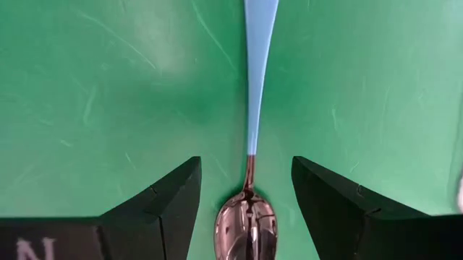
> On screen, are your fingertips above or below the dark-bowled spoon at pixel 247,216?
above
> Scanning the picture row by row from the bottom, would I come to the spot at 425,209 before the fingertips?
yes
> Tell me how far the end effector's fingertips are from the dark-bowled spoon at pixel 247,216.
44 millimetres
